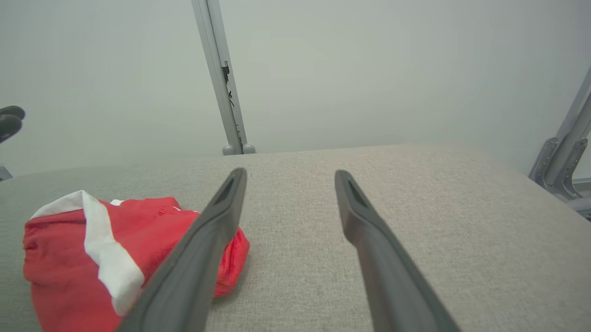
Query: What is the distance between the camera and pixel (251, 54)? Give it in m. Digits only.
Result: 0.599
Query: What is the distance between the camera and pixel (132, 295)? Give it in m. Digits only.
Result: 0.143
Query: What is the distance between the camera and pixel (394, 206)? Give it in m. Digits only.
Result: 0.274
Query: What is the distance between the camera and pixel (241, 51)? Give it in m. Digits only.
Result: 0.597
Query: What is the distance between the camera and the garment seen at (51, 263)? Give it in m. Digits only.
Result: 0.196
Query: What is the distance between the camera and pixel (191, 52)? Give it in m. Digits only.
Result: 0.601
